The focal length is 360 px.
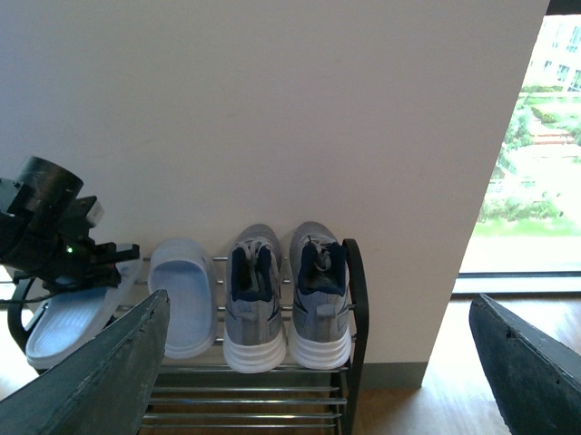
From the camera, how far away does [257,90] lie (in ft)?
1.684

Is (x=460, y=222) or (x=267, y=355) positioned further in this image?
(x=460, y=222)

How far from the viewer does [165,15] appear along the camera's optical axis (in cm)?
46.1

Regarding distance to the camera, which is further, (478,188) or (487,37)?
(478,188)

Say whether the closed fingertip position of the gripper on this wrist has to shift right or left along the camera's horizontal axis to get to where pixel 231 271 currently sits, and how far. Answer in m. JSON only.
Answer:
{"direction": "left", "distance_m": 0.090}

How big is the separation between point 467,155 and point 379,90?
184 millimetres

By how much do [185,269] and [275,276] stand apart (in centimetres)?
14.4

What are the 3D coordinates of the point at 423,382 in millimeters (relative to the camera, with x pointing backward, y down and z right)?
(-915, 411, 338)

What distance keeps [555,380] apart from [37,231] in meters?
0.435

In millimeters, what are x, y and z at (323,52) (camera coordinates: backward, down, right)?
(-487, -230, 44)

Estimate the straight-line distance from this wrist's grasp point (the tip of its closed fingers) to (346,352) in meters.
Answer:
0.433

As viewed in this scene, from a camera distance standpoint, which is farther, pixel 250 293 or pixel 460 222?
pixel 460 222

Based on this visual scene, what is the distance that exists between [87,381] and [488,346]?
0.091 meters

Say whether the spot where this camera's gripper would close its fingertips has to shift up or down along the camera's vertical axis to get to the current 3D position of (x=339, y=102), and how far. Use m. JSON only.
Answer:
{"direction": "up", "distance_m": 0.196}

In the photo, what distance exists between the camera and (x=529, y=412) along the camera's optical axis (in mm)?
77

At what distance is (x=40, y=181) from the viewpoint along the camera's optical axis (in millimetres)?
372

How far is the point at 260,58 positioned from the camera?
490 millimetres

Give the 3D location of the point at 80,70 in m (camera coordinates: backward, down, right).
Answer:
(-0.497, -0.211, -0.292)

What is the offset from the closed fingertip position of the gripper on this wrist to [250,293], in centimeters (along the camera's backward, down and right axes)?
(-37.6, 7.2, -6.1)

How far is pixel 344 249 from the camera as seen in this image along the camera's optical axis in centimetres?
51.7

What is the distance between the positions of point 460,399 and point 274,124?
81.3cm

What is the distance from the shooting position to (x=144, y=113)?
532 millimetres

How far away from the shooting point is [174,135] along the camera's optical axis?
0.550 meters

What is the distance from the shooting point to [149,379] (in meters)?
0.088

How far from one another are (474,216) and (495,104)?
196 mm
